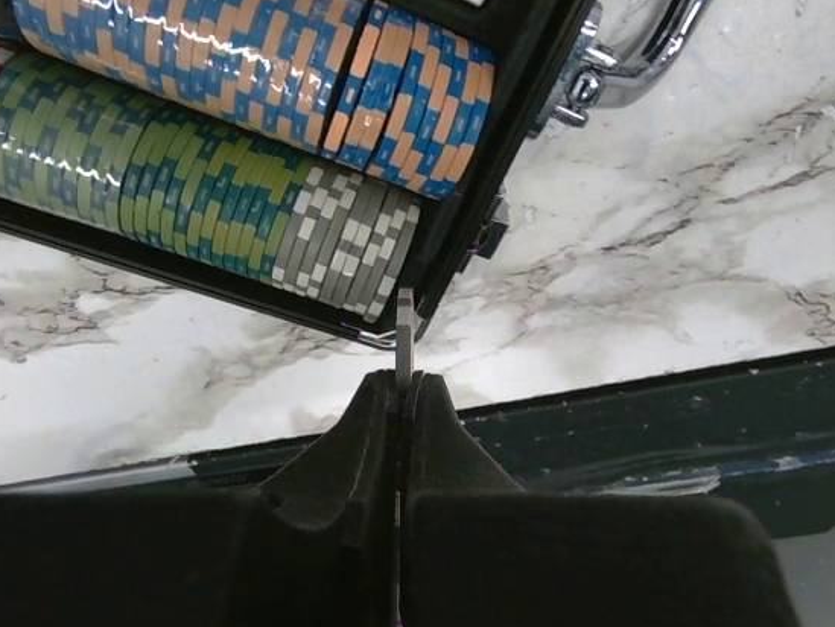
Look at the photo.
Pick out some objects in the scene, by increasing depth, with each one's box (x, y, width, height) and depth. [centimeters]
green poker chip: [105, 94, 56, 139]; 14.6 cm
green poker chip: [134, 107, 50, 136]; 14.7 cm
green poker chip: [198, 135, 54, 130]; 14.9 cm
green poker chip: [161, 122, 46, 129]; 14.9 cm
green poker chip: [233, 140, 53, 137]; 15.1 cm
green poker chip: [213, 138, 53, 134]; 15.2 cm
green poker chip: [173, 122, 58, 137]; 15.2 cm
green poker chip: [249, 155, 66, 128]; 15.3 cm
grey poker chip: [283, 166, 53, 126]; 15.4 cm
grey poker chip: [271, 166, 53, 123]; 15.5 cm
grey poker chip: [307, 169, 57, 131]; 15.7 cm
grey poker chip: [294, 166, 56, 131]; 15.8 cm
grey poker chip: [332, 181, 57, 126]; 15.9 cm
grey poker chip: [319, 178, 64, 126]; 15.9 cm
grey poker chip: [354, 192, 57, 125]; 16.0 cm
grey poker chip: [344, 186, 59, 126]; 16.0 cm
grey poker chip: [365, 202, 55, 121]; 16.3 cm

